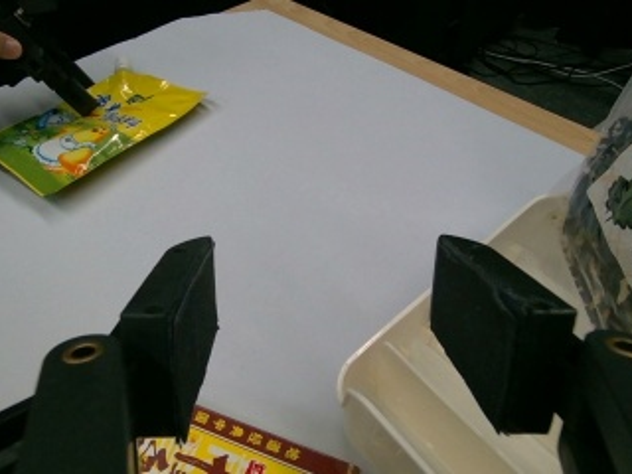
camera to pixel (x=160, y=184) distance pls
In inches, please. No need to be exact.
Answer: About 15 in.
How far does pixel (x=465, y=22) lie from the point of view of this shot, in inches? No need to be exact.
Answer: About 64 in.
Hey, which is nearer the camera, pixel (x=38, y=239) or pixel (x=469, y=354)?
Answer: Pixel (x=469, y=354).
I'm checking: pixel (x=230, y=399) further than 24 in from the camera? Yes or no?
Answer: No.
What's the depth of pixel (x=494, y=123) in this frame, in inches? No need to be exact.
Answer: About 18 in.
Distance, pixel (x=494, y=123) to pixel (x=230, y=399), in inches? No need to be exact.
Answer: About 15 in.
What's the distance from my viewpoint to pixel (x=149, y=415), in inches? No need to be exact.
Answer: About 3 in.
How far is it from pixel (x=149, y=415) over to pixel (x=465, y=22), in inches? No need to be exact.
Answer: About 73 in.
